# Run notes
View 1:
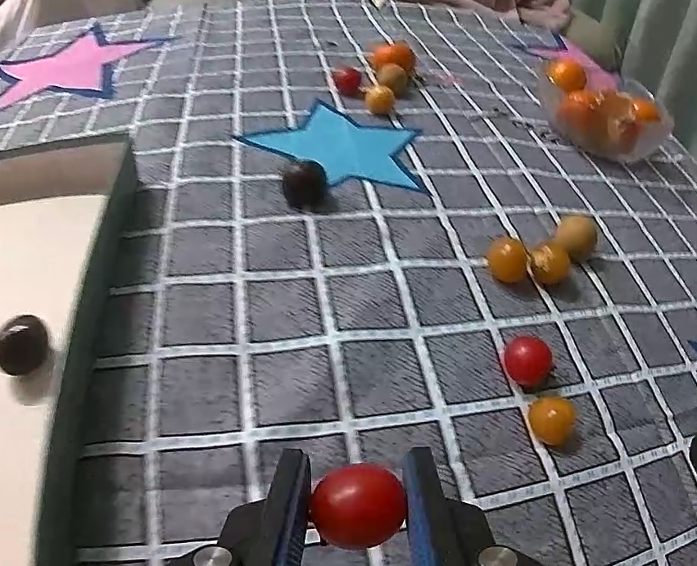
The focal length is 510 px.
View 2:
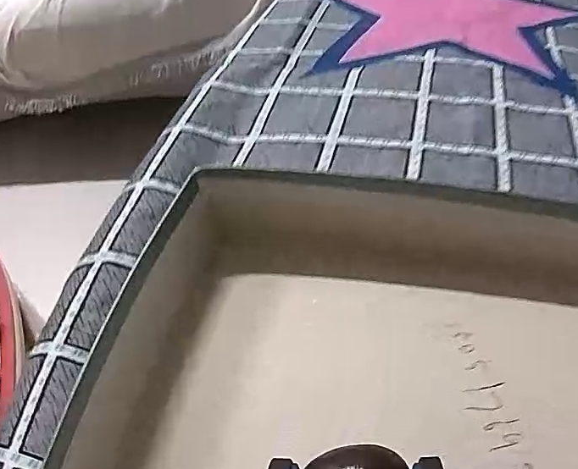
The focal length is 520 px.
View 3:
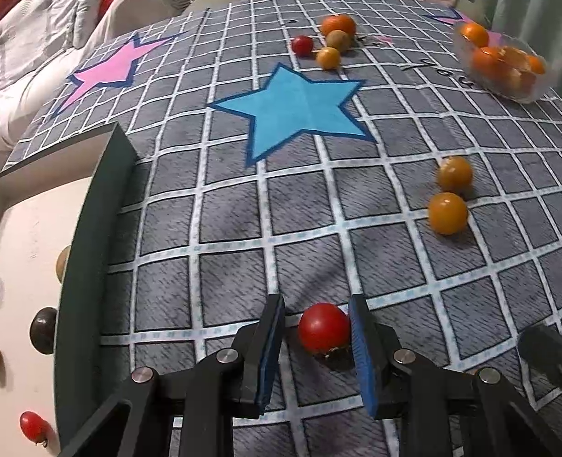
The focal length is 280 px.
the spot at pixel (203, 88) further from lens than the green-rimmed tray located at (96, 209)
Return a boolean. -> True
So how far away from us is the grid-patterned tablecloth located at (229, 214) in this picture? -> Around 15.8 cm
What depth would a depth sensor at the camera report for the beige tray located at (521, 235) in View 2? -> Around 15.9 cm
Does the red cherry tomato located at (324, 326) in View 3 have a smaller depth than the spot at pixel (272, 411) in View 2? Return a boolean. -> True
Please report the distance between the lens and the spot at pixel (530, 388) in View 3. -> Around 8.5 cm
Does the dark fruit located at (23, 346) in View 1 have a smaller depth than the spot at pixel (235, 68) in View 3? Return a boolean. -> True
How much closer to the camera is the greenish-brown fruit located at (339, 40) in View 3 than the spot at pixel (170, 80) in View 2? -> 77.8 cm
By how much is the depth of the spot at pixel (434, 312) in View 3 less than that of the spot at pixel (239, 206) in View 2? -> 6.9 cm
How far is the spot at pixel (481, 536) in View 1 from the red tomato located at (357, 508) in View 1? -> Around 3.0 cm
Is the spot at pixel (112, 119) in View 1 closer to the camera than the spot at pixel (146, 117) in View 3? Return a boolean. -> False
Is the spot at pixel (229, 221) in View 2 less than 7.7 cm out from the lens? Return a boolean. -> False
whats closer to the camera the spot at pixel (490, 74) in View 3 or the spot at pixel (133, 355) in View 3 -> The spot at pixel (133, 355) in View 3
